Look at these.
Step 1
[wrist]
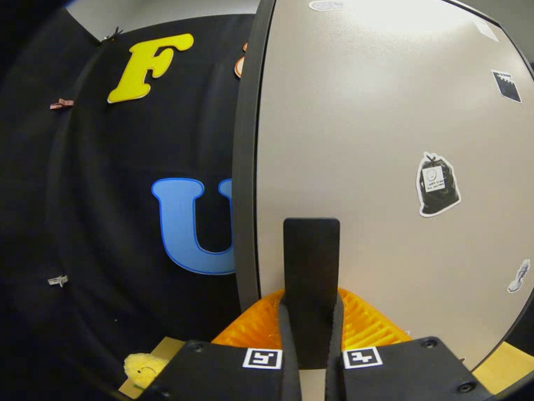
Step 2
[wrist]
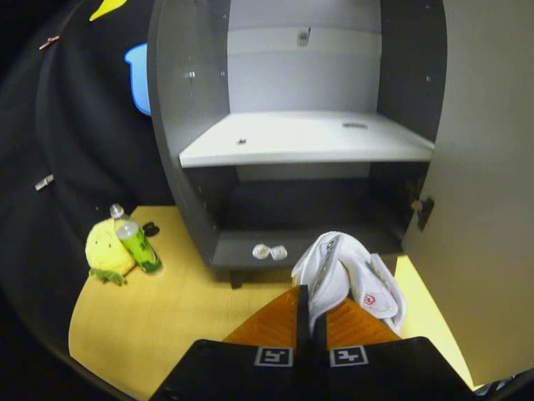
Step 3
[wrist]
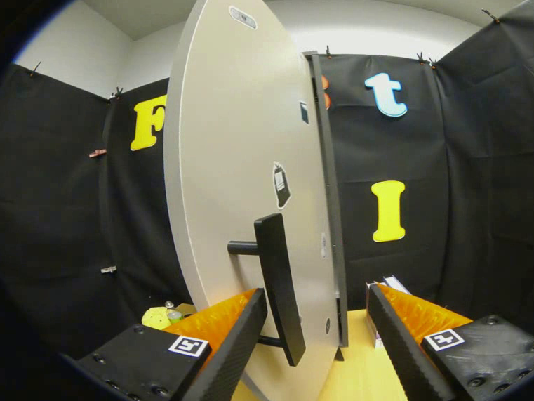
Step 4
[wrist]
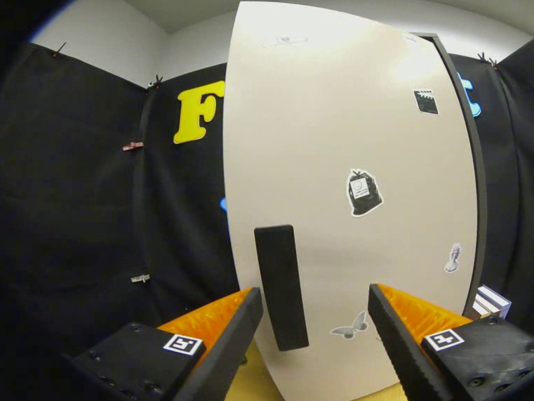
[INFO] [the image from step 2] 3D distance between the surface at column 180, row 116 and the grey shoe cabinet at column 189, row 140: 4.2 cm
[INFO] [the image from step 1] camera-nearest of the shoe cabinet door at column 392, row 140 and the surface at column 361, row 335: the surface at column 361, row 335
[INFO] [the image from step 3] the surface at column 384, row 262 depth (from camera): 87.5 cm
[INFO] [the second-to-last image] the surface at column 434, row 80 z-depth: 71.5 cm
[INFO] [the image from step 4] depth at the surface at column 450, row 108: 21.7 cm
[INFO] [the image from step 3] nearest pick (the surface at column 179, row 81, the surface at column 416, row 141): the surface at column 179, row 81
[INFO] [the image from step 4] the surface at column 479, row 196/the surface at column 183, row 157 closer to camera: the surface at column 479, row 196
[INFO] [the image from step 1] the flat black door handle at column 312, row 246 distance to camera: 11.2 cm
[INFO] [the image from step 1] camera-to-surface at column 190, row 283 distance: 59.6 cm
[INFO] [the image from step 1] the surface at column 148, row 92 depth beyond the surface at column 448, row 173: 43.4 cm
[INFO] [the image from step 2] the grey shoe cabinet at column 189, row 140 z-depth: 28.8 cm
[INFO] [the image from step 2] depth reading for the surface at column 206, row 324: 35.8 cm
